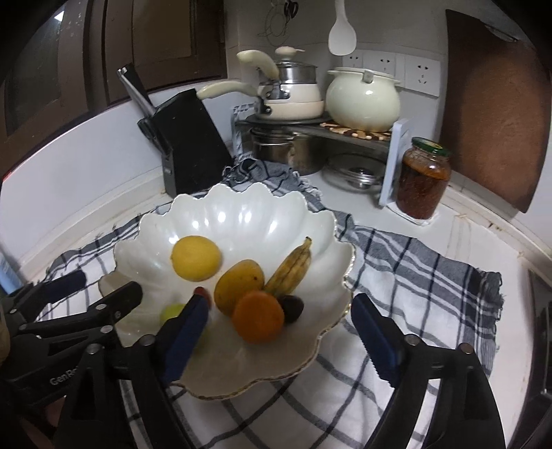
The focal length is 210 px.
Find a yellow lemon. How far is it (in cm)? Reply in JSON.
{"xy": [196, 258], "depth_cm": 23.4}
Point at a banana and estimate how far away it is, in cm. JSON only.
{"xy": [290, 273], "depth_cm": 22.5}
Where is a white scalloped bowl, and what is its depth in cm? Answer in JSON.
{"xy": [255, 225], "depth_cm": 31.1}
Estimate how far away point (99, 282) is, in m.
0.170
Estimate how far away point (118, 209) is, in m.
0.407
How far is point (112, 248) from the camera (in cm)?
31.6
